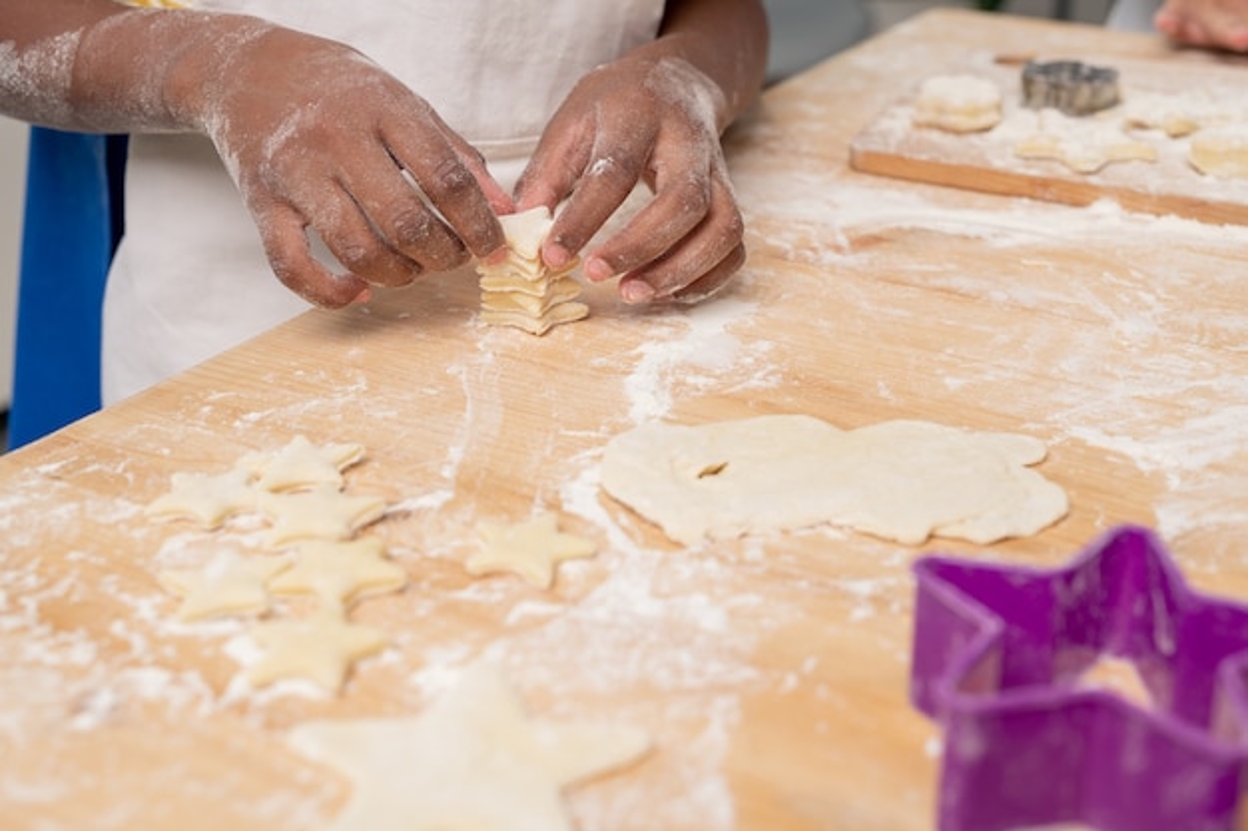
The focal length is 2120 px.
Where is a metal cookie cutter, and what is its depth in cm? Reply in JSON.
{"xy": [1069, 86], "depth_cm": 124.6}
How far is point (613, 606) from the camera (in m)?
0.768
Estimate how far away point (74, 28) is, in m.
1.031
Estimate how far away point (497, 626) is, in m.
0.757
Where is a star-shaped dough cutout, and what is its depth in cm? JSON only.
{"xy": [312, 648], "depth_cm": 73.7}
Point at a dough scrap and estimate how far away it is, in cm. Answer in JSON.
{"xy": [830, 479], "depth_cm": 83.5}
